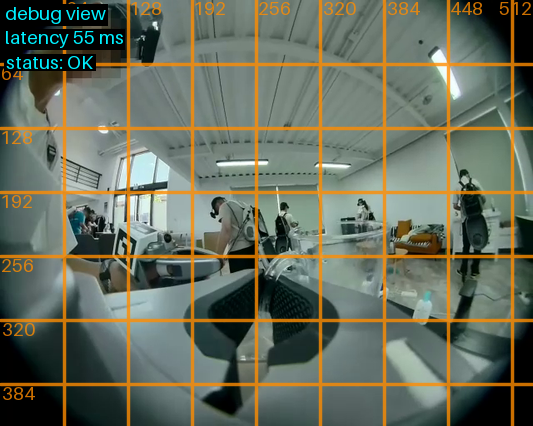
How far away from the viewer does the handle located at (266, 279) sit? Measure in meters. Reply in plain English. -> The camera sees the handle located at (266, 279) at a depth of 0.09 m.
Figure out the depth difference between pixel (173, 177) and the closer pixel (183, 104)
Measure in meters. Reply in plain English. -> The depth of pixel (173, 177) exceeds that of pixel (183, 104) by 2.82 m.
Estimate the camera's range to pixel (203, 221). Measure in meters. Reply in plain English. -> In this image, the depth of pixel (203, 221) is roughly 4.19 m.
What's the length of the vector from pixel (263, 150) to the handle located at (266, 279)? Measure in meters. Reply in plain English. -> Pixel (263, 150) and the handle located at (266, 279) sit about 2.83 m from each other.
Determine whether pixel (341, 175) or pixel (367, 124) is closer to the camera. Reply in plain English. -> Between pixel (341, 175) and pixel (367, 124), the one that comes first in depth is pixel (367, 124).
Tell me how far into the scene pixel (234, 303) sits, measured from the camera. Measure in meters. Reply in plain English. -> The depth at pixel (234, 303) is 0.06 m.
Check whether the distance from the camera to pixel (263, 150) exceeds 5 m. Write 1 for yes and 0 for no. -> 0
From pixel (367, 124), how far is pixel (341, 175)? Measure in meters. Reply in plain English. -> As the crow flies, pixel (367, 124) to pixel (341, 175) is 3.04 m.
